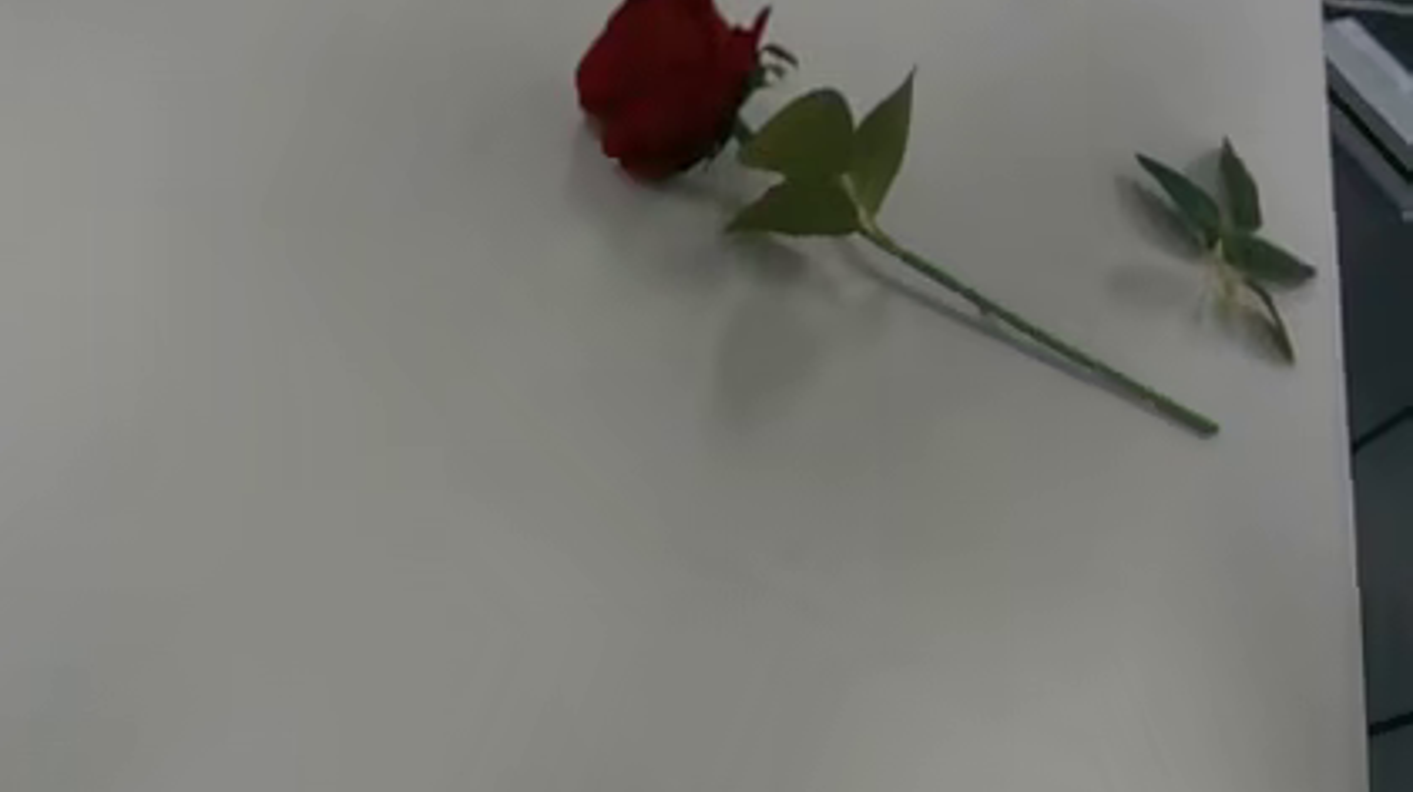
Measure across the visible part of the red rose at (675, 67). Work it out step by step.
True size ~ 6.8 cm
Opposite edges: (615, 159), (715, 8)
Apparent size = sqrt((715 - 615)**2 + (159 - 8)**2) = 181 px
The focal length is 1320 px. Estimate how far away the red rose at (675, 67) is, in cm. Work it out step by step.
Depth = focal length * true size / apparent size = 1320 * 6.8 / 181 = 49.6 cm
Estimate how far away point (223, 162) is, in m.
0.474
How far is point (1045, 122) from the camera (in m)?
0.653
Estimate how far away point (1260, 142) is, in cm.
71.0
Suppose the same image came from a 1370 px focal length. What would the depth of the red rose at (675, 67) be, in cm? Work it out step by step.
Depth = focal length * true size / apparent size = 1370 * 6.8 / 181 = 51.5 cm
